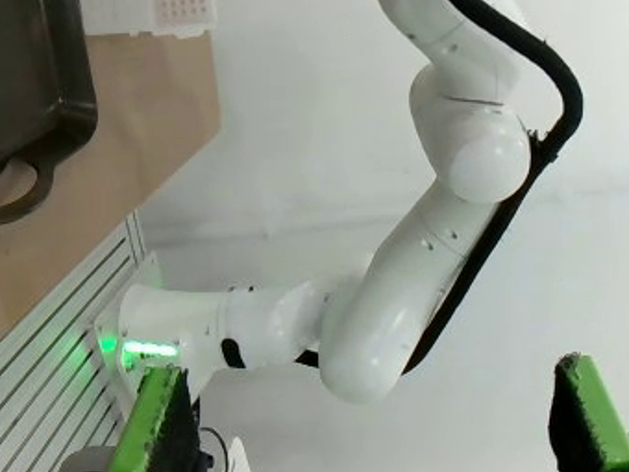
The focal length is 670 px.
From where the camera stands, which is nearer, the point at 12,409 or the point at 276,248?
the point at 12,409

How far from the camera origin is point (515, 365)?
6.319 feet

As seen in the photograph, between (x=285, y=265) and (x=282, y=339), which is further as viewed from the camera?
(x=285, y=265)

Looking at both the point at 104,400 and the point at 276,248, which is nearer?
the point at 104,400

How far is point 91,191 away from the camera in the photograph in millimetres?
603

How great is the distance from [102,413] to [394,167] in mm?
1089

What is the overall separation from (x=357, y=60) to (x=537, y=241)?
70.0cm

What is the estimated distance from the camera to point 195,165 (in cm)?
176.0

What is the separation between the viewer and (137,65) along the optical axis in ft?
2.37

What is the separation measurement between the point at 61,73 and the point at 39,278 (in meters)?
0.17

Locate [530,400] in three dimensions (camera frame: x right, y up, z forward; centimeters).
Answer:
(66.0, -52.2, 197.2)

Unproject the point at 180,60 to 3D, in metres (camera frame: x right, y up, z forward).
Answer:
(-0.181, 0.231, 0.861)

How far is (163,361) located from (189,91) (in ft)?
1.24

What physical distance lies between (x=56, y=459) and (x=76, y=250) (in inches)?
12.53

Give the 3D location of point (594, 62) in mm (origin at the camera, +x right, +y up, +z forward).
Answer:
(724, 440, 1585)

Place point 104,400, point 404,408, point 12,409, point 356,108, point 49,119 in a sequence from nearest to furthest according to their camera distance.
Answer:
point 49,119, point 12,409, point 104,400, point 356,108, point 404,408

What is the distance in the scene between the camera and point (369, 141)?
1713 mm

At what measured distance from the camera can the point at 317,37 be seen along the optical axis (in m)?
1.60

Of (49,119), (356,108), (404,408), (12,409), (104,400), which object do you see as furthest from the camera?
(404,408)

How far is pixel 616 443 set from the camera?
0.10 m

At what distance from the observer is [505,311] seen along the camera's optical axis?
1.86 meters

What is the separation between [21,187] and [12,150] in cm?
2.9

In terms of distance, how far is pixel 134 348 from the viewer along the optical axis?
91.3cm
